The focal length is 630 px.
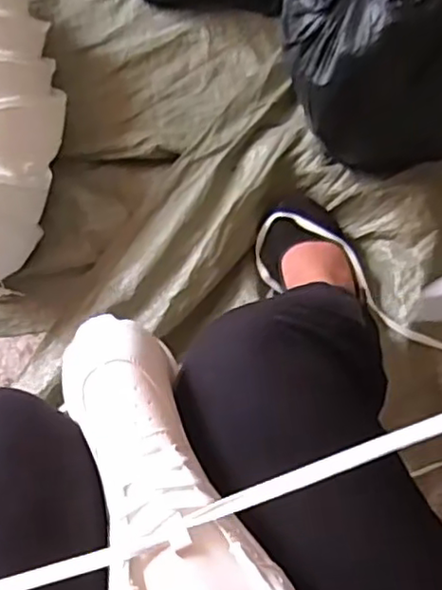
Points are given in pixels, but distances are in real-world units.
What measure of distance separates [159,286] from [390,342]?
29.2cm

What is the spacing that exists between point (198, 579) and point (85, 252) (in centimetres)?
61.4

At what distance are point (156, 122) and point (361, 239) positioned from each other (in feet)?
1.04

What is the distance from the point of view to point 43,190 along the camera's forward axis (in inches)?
33.14

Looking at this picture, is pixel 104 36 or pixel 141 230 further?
pixel 104 36

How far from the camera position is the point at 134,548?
0.31 m

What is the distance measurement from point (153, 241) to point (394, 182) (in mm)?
309

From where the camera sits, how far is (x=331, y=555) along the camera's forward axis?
0.34m

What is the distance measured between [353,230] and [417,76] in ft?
0.59

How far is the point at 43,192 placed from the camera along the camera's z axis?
0.84m

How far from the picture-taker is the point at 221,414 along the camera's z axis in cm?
36.5

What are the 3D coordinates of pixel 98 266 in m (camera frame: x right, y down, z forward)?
(-0.166, -0.034, 0.856)

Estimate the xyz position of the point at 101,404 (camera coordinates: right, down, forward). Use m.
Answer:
(-0.067, 0.062, 0.348)

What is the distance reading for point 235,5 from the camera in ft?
3.24

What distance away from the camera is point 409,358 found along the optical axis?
0.83m

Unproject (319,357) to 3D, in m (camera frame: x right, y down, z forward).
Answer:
(0.057, 0.041, 0.395)

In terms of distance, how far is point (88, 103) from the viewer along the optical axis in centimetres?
92.9

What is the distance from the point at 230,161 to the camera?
910mm

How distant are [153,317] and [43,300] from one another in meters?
0.16
